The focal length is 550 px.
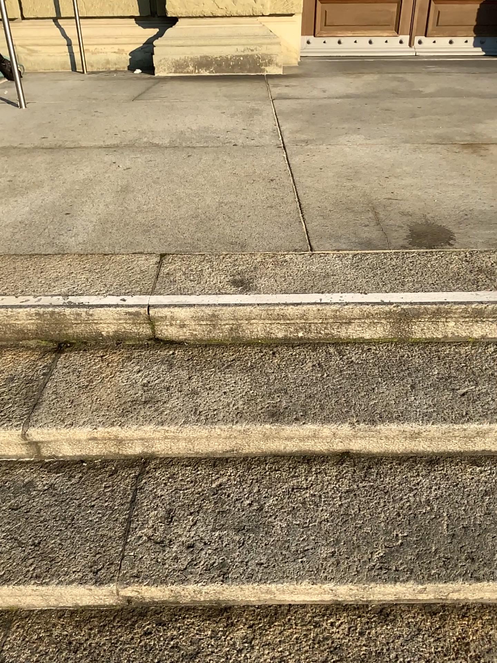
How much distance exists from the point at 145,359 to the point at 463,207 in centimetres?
134

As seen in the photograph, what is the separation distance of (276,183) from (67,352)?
4.01 feet

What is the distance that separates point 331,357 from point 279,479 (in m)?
0.37

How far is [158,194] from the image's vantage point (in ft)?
7.34

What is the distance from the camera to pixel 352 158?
2.68 m

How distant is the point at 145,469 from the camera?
1344 millimetres

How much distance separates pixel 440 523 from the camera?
3.90ft

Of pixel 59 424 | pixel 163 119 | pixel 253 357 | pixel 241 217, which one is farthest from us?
pixel 163 119

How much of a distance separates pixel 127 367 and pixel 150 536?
1.49 ft

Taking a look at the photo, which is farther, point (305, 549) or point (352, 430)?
point (352, 430)

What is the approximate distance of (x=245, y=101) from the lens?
413 cm

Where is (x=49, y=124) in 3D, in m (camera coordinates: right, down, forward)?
(-1.25, -1.26, 3.46)

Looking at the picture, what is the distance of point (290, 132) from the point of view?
3.18 meters

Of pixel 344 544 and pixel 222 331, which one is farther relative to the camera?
pixel 222 331

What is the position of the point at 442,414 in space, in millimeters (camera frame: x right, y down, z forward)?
(460, 212, 1295)

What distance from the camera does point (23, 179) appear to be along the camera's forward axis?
2.46 meters

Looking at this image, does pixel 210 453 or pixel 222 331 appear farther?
pixel 222 331

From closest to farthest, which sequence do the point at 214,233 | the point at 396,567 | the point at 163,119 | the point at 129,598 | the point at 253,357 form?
the point at 396,567
the point at 129,598
the point at 253,357
the point at 214,233
the point at 163,119

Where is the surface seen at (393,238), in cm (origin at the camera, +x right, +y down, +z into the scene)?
(49, -29, 183)

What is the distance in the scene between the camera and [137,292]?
4.96 feet

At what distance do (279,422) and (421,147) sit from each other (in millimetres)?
2077

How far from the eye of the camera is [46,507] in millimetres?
1236

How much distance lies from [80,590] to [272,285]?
88 centimetres
